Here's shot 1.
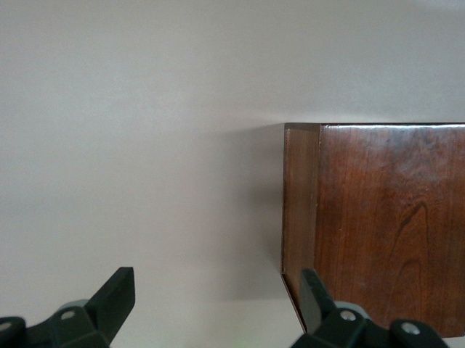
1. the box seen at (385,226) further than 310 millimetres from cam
Yes
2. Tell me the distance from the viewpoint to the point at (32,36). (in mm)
525
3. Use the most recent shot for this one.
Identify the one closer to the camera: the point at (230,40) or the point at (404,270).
point at (404,270)
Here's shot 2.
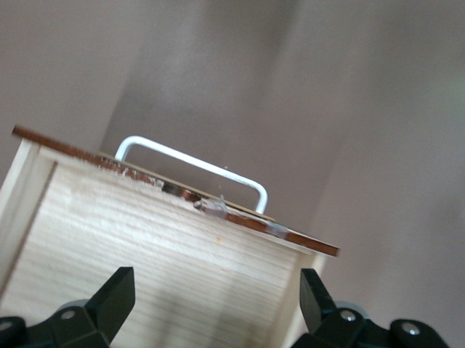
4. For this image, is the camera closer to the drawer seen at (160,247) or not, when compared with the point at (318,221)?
Yes
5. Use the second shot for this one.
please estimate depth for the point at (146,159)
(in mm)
431
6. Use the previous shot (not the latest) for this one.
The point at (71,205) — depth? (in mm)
589
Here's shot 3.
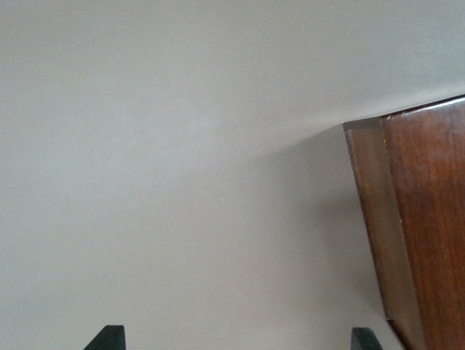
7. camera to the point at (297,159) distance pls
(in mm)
611
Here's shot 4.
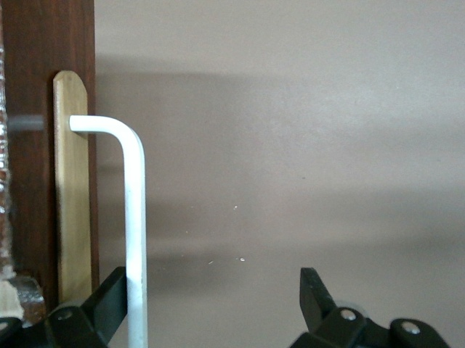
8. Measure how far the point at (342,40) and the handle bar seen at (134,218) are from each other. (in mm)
273
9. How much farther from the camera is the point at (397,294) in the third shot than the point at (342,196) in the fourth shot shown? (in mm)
198
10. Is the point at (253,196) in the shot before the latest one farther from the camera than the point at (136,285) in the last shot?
Yes
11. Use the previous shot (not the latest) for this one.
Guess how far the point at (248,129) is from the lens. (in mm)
615
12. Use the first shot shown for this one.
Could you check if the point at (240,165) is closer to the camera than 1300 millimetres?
Yes
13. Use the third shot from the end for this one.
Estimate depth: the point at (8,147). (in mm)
413
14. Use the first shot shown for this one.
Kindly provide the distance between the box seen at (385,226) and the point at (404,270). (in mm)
82
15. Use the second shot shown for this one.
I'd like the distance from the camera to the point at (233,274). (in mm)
322
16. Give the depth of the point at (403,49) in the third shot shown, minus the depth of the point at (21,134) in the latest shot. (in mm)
466
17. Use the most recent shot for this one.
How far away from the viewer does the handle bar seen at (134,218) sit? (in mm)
131
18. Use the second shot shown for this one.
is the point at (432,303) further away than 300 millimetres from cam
Yes
